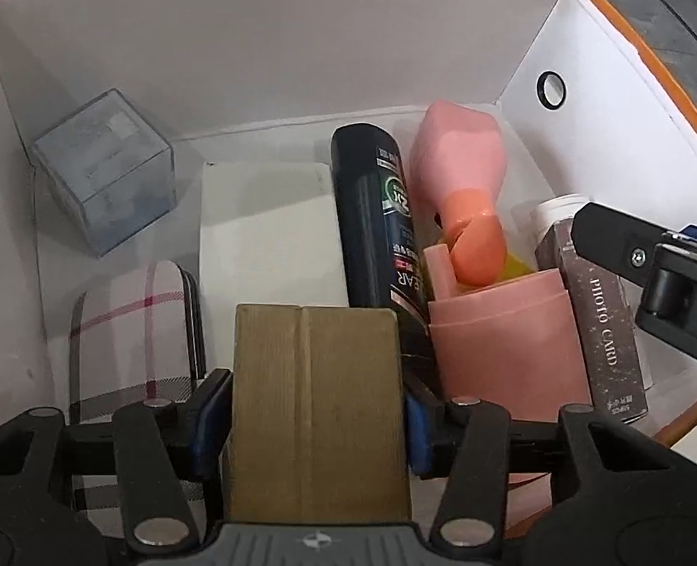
(1) Find a pink container and give the pixel.
Solution: (502, 342)
(2) what is distance of the brown cardboard box at (314, 384) to the camera
I need it in centimetres.
Solution: 11.1
